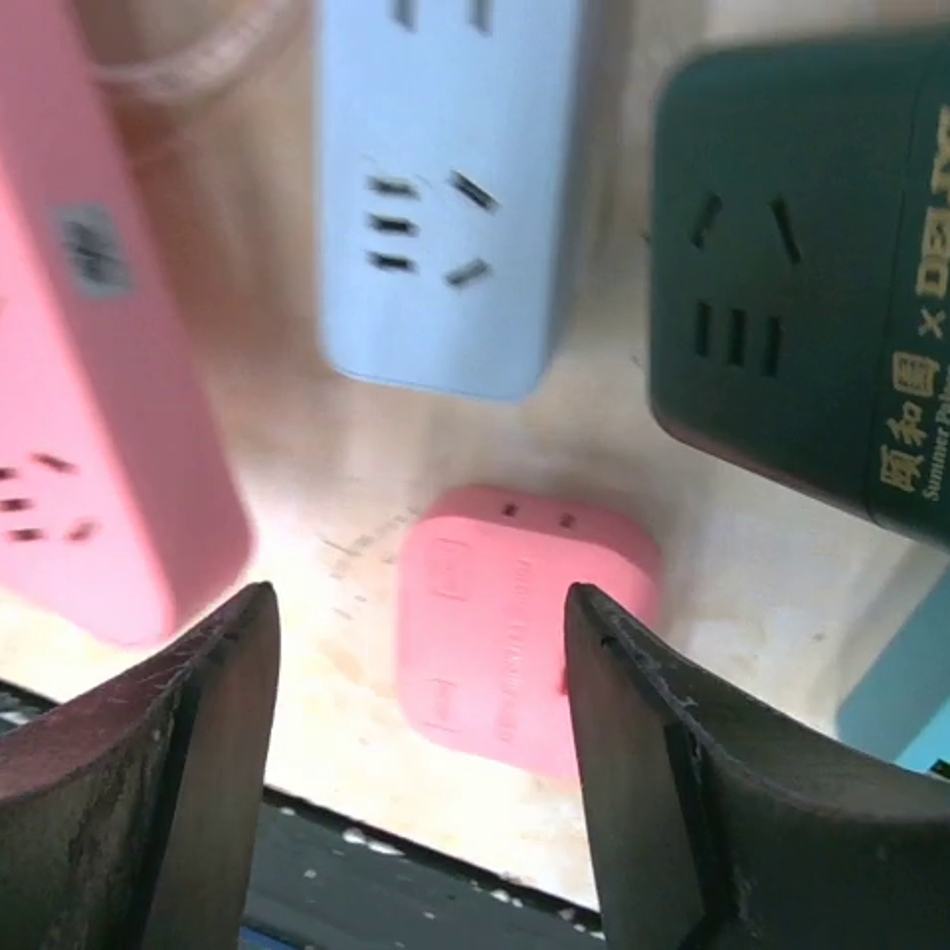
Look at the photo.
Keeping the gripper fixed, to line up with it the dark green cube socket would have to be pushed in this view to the left.
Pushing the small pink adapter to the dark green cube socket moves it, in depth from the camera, closer
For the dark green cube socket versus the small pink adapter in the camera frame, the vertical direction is up.
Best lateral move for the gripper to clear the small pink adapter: left.
